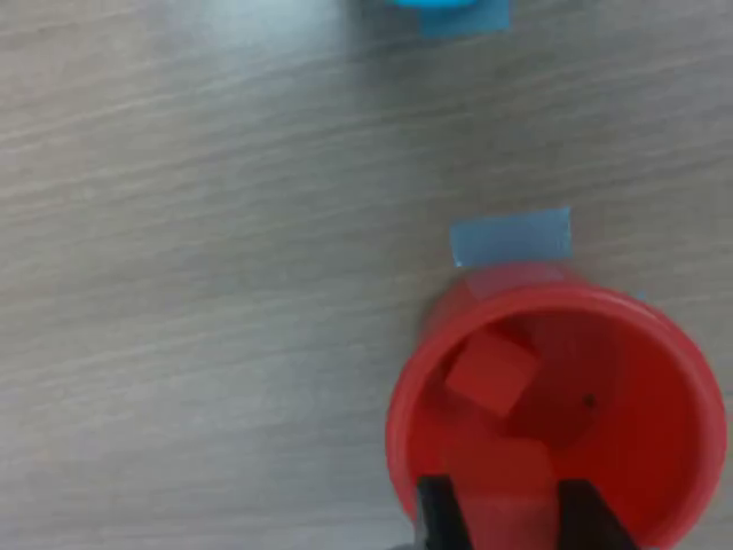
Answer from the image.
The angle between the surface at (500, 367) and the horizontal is 2°.
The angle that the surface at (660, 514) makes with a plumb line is 10°.
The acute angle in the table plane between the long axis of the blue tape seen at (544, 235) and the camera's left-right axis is 7°.
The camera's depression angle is 76°.
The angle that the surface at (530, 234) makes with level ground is 0°.
